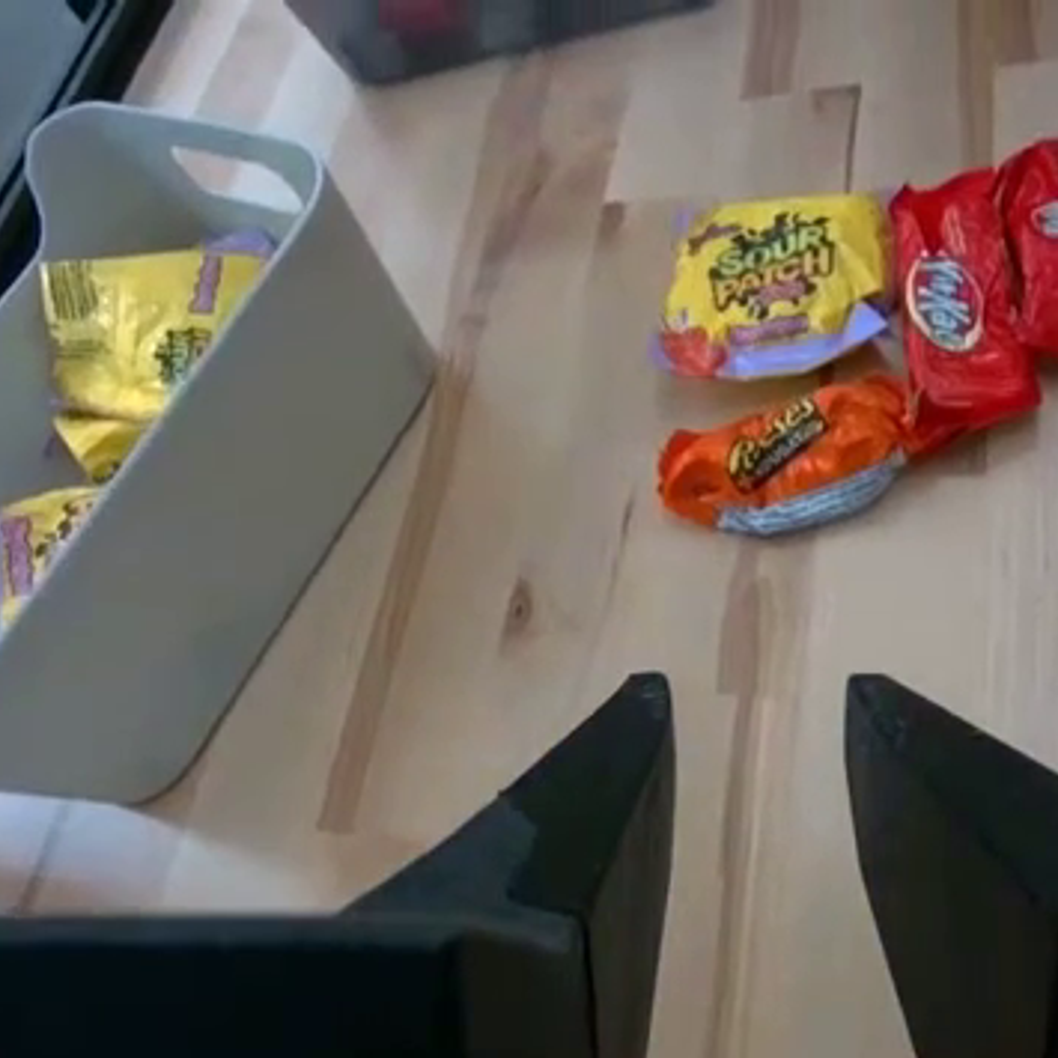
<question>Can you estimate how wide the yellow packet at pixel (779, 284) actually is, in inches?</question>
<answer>2.6 inches</answer>
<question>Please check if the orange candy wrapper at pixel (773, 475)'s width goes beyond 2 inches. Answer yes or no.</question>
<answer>no</answer>
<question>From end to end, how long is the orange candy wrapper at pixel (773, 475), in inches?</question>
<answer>2.6 inches</answer>
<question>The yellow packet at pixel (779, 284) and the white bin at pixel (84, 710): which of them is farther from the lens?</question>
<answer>the yellow packet</answer>
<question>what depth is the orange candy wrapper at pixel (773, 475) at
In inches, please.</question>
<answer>10.1 inches</answer>
